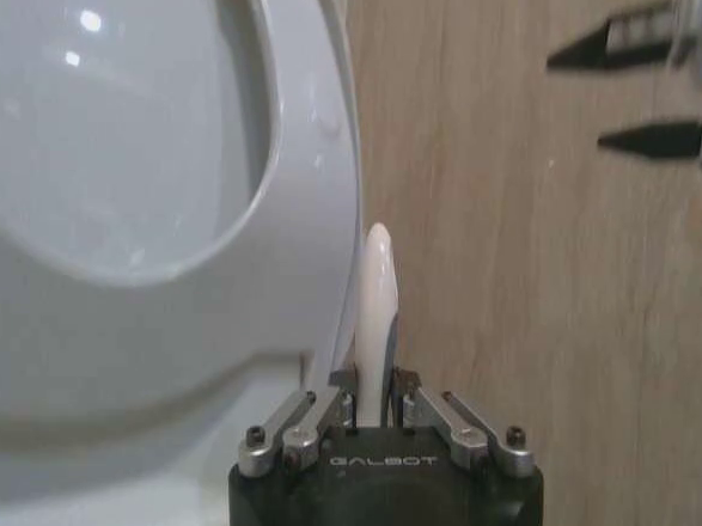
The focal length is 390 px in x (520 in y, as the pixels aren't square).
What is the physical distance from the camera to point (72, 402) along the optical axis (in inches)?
8.47

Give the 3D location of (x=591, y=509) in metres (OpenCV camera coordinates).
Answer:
(0.296, 0.228, 0.468)

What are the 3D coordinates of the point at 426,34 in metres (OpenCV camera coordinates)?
(0.139, -0.319, 0.712)

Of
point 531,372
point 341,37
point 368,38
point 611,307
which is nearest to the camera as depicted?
point 341,37

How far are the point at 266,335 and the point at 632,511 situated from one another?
45.4cm

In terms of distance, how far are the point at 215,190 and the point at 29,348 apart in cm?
16.2

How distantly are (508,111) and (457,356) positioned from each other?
0.294 metres

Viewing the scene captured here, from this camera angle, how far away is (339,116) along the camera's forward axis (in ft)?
1.136

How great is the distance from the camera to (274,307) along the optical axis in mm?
286

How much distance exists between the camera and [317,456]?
11.1 centimetres

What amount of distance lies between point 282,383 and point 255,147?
0.152 meters

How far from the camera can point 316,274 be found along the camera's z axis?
311 millimetres

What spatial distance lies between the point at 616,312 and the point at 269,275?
42.9 cm

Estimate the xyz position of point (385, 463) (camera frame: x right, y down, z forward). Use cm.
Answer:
(1.0, 4.3, 11.1)

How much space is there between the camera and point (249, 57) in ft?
1.123

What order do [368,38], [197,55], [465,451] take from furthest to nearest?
[368,38] → [197,55] → [465,451]

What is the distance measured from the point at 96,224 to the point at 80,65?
88 millimetres

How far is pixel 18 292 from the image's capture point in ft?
0.622

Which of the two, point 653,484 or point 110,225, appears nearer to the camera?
point 110,225

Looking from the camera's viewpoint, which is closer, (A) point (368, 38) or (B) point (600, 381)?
(B) point (600, 381)

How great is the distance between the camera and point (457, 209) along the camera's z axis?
628 mm

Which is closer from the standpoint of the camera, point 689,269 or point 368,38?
point 689,269

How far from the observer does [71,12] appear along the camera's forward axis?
0.276m
